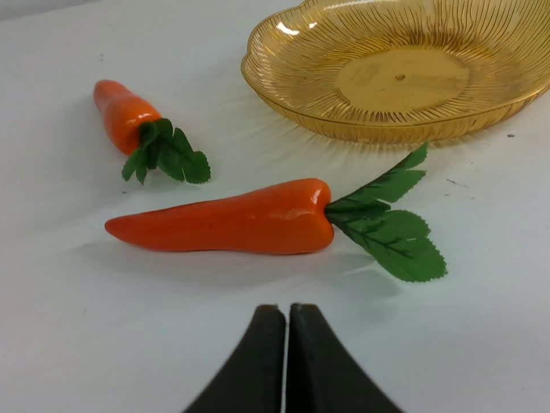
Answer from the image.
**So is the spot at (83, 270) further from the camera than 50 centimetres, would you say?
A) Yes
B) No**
B

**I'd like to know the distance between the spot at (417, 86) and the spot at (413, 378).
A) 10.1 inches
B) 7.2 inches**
A

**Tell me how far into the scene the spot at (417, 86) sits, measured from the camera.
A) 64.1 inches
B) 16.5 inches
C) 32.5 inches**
B

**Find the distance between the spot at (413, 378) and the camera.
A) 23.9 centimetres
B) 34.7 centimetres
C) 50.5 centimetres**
A

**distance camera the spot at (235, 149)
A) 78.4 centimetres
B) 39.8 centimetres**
B

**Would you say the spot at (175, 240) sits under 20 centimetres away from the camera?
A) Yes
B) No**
B

